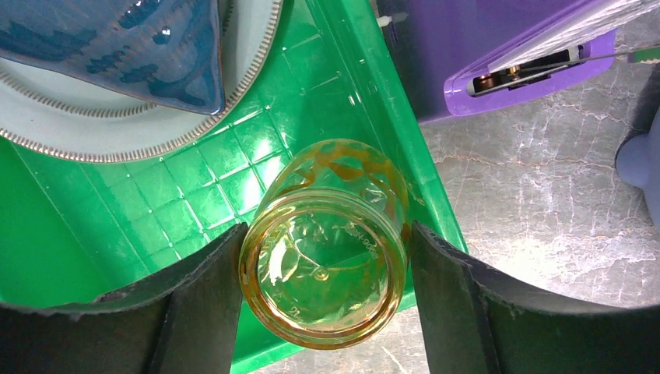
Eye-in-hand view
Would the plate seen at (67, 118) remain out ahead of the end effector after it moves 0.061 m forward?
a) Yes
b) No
a)
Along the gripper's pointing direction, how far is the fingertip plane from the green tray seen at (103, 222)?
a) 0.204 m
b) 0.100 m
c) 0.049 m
c)
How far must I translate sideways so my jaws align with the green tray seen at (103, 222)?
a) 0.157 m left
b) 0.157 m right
a)
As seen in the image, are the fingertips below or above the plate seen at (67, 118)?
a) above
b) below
b)
